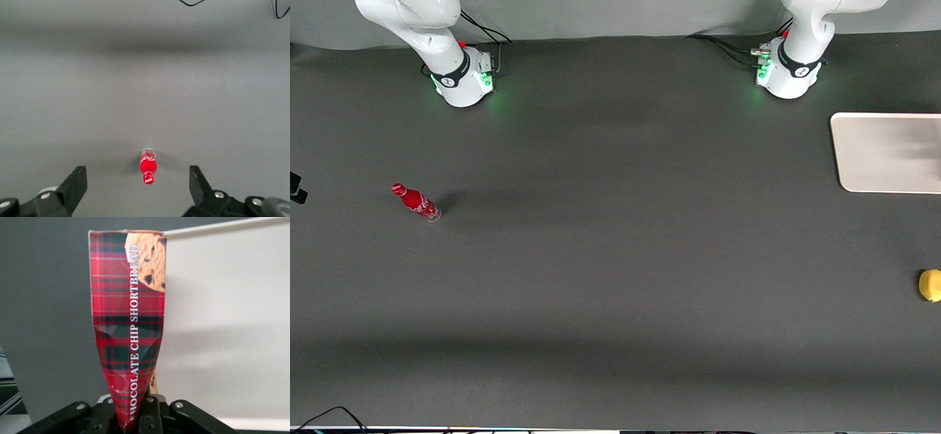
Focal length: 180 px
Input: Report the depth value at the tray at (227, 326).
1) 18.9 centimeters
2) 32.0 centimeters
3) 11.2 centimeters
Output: 1) 18.9 centimeters
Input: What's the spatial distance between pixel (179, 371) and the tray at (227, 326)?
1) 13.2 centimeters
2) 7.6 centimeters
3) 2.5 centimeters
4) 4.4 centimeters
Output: 2) 7.6 centimeters
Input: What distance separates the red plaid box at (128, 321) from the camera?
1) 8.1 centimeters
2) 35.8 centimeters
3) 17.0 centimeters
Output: 1) 8.1 centimeters
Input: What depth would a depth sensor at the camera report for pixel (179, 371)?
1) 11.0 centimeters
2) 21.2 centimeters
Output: 2) 21.2 centimeters
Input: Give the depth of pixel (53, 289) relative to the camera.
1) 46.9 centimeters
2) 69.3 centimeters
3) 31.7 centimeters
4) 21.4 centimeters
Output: 4) 21.4 centimeters
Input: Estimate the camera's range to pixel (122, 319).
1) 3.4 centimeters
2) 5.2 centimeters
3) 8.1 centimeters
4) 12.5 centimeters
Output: 3) 8.1 centimeters
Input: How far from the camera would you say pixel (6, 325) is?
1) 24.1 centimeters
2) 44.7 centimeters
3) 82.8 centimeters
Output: 1) 24.1 centimeters
